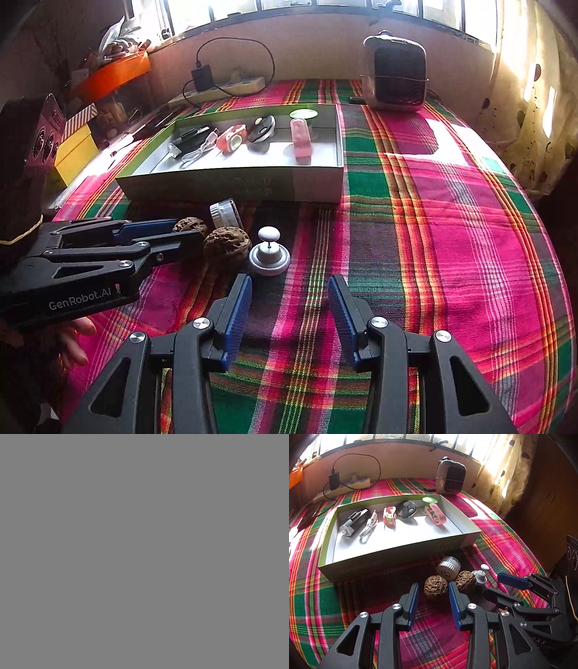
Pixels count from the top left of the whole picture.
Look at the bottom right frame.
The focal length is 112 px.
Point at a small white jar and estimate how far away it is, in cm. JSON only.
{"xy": [448, 568], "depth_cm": 12.8}
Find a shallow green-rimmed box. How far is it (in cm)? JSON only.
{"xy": [397, 551], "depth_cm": 12.0}
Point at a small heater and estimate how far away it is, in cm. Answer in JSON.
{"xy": [450, 477], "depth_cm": 29.9}
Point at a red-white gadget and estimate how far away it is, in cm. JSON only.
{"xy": [389, 517], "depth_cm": 17.9}
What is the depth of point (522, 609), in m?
0.08
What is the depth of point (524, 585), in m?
0.12
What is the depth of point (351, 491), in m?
0.27
